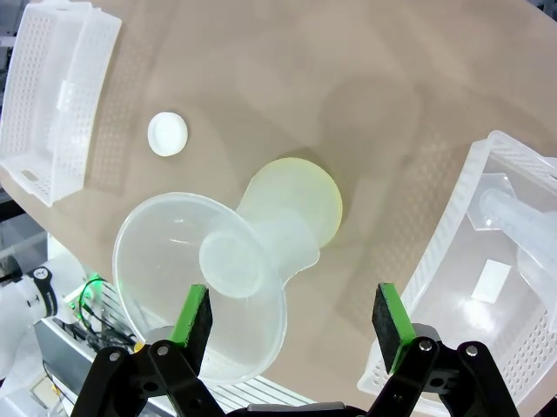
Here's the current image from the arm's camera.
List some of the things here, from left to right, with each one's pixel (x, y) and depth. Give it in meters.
- white plastic basket: [63, 49], 0.384 m
- white bottle cap: [167, 133], 0.357 m
- white plastic basket: [514, 328], 0.300 m
- clear plastic funnel: [533, 231], 0.163 m

